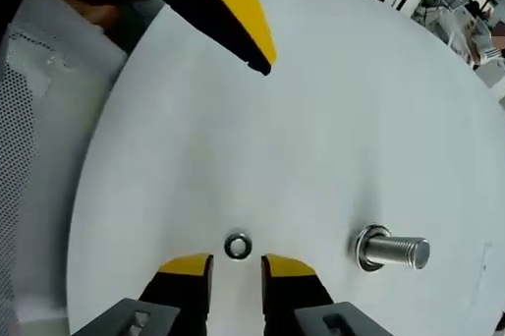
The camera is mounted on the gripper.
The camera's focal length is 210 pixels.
Prompt: will need to grip the small metal washer at (239, 236), how wide is it
(in millimetres)
Response: 19 millimeters

Prompt: Checking: how far is the small metal washer at (239, 236) from the grey threaded steel bolt at (376, 249)? (in millimetres)
Response: 97 millimeters

